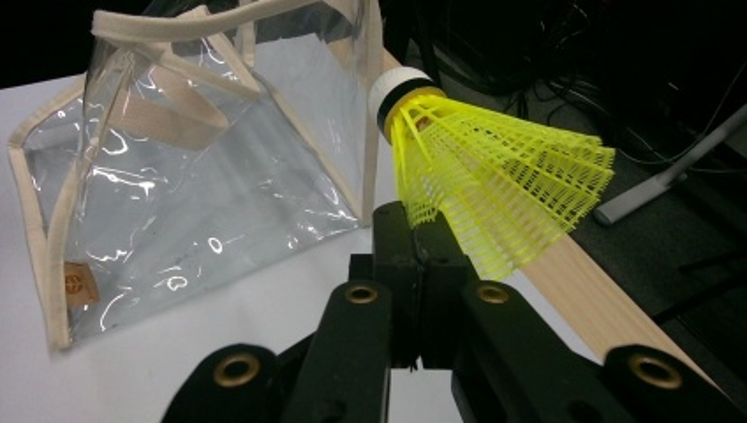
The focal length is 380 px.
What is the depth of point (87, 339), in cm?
26.4
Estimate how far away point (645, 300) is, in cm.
111.6
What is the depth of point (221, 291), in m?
0.297
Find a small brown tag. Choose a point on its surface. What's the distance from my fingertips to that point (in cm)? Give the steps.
Where the fingertips would meet: at (403, 233), depth ~ 11.2 cm
Small brown tag: at (81, 289), depth ~ 26.1 cm
Forward = object depth - fingertip depth = 26.1 - 11.2 = 14.9 cm
Right of the fingertips ~ -20.8 cm
Down from the fingertips ~ 4.8 cm
Total distance = sqrt(forward**2 + right**2 + down**2) = sqrt(14.9**2 + (-20.8)**2 + 4.8**2) = 26.0 cm
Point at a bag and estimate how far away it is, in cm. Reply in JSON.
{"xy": [192, 163], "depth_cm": 36.4}
